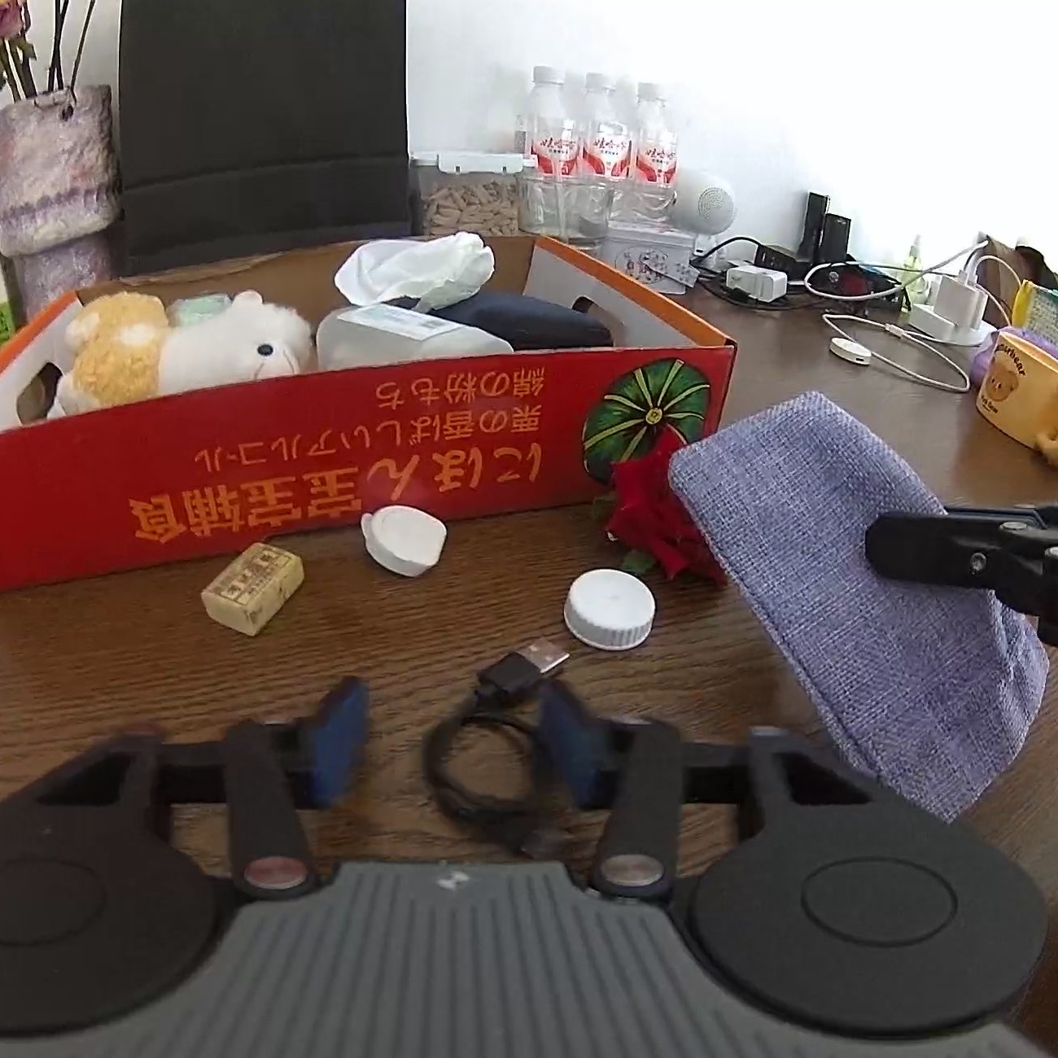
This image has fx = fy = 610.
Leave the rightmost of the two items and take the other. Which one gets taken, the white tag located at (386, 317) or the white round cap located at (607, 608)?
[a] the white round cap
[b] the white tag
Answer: [b]
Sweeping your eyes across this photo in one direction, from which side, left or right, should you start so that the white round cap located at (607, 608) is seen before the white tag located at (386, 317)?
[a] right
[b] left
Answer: [a]
